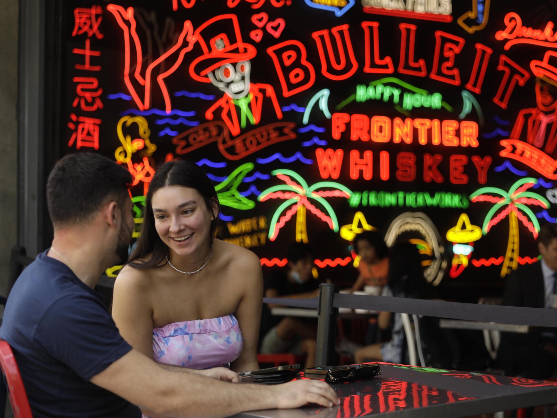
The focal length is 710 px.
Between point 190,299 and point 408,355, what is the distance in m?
2.53

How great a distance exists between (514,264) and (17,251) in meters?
4.67

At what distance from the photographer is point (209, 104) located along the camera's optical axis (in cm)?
557

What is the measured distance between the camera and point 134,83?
5155 mm

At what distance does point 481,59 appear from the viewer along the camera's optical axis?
6831 millimetres

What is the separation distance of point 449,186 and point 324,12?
6.74 feet

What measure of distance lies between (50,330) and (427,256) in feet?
18.5

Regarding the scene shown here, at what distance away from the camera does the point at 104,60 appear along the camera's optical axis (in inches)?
197

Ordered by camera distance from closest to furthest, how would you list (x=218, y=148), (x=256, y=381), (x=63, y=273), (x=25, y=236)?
(x=63, y=273), (x=256, y=381), (x=25, y=236), (x=218, y=148)

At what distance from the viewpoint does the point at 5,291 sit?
486cm

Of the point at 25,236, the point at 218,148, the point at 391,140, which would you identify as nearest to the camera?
the point at 25,236

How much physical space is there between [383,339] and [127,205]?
364 cm

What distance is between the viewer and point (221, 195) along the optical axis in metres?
5.65

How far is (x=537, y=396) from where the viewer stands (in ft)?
5.97

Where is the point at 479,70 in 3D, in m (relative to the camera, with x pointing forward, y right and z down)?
(6.82, 1.93, -1.34)

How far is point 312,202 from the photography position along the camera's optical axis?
6.20m

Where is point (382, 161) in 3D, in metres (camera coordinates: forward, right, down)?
(6.58, 0.96, -0.44)

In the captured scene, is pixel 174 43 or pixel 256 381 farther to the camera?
pixel 174 43

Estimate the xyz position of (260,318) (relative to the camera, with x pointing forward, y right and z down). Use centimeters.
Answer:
(255, -7, 39)

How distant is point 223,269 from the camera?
2533 mm

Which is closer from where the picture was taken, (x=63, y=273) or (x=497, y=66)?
(x=63, y=273)

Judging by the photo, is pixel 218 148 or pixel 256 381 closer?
pixel 256 381

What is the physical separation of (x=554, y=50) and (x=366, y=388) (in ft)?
20.1
